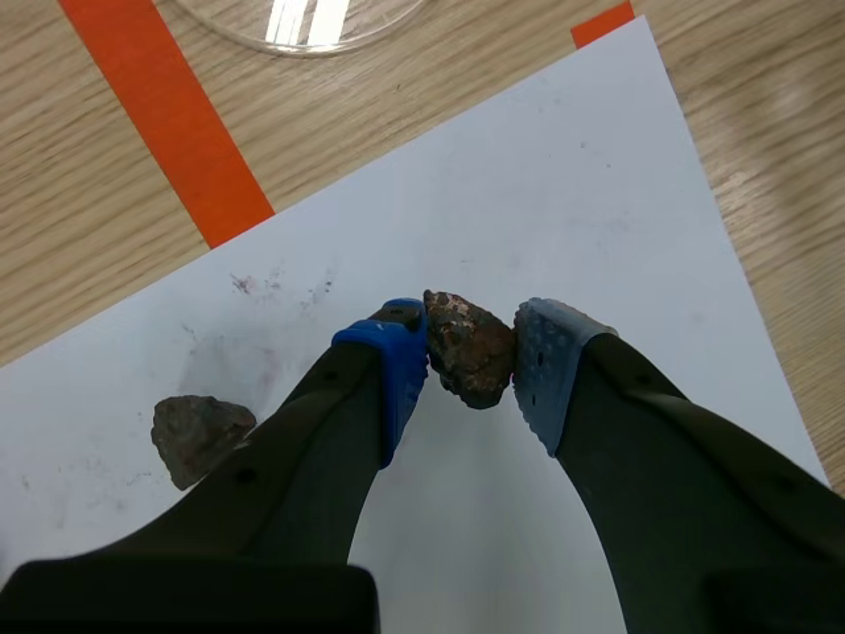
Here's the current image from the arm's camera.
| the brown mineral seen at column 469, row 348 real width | 2.3 cm. |
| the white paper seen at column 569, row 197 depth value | 15.3 cm. |
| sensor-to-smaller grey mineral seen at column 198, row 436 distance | 12.8 cm. |
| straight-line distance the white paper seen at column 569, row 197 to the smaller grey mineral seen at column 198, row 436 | 12.1 cm. |
